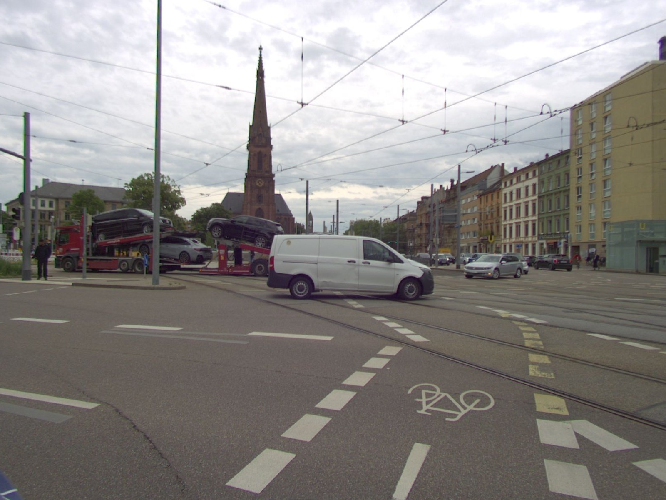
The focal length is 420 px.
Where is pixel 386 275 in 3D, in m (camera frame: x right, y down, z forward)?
(1.51, 0.70, 12.06)

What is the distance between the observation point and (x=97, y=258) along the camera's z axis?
2600cm

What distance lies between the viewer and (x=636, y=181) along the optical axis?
51.3m

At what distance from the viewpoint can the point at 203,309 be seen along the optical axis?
9.93 metres

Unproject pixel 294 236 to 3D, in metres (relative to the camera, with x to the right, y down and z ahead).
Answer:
(-1.12, -0.37, 12.03)

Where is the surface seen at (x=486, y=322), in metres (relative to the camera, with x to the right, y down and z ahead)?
(3.00, 1.39, 8.41)

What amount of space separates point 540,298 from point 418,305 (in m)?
4.97

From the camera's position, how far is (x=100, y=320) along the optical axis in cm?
859

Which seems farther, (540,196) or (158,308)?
(540,196)

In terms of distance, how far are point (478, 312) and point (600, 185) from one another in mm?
57860

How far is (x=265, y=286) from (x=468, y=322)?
5.75m

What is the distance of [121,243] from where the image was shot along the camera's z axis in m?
24.6

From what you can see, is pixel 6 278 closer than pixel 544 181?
Yes

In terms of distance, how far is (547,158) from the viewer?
69.7m

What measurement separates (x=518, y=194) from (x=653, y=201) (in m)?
31.9

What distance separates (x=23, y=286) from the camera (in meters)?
15.3

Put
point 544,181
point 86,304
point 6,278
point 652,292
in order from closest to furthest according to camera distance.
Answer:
point 86,304 → point 652,292 → point 6,278 → point 544,181

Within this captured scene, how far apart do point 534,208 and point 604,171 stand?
1835 centimetres

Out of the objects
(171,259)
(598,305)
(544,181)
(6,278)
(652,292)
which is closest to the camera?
(598,305)

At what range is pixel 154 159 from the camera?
1493cm

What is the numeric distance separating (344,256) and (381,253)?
1072 mm

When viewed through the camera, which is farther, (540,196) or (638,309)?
(540,196)

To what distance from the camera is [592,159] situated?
194 feet
